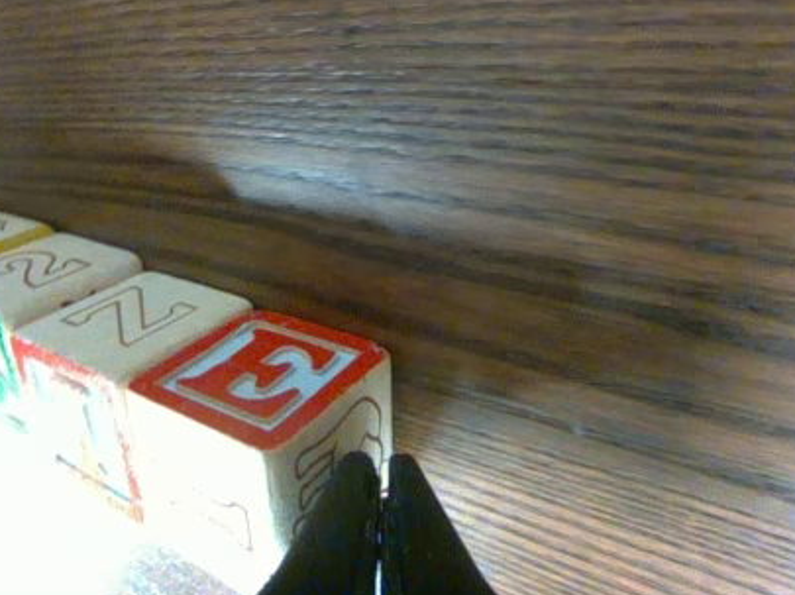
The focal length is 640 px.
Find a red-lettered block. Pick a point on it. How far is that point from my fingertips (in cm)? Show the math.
Where the fingertips would meet: pixel (373, 485), depth ≈ 9.5 cm
Red-lettered block: pixel (265, 401), depth ≈ 9.0 cm
Ahead = object depth - fingertip depth = 9.0 - 9.5 = -0.5 cm
Right of the fingertips ≈ -1.5 cm
Down from the fingertips ≈ -1.4 cm
Straight-line distance = √(ahead² + right² + down²) = √((-0.5)² + (-1.5)² + (-1.4)²) = 2.1 cm
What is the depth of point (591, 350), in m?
0.084
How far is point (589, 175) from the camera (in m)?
0.076
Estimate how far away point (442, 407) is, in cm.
10.2
